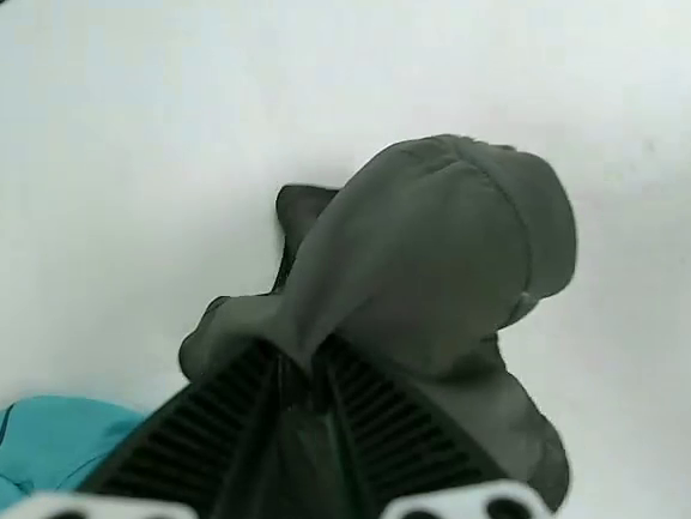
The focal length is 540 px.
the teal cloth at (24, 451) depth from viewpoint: 33.9 centimetres
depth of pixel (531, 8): 31.1 centimetres
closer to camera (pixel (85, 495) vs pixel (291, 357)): pixel (85, 495)
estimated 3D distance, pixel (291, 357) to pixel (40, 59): 40.8 centimetres
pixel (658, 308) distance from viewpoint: 28.1 centimetres
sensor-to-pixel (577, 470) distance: 28.5 centimetres
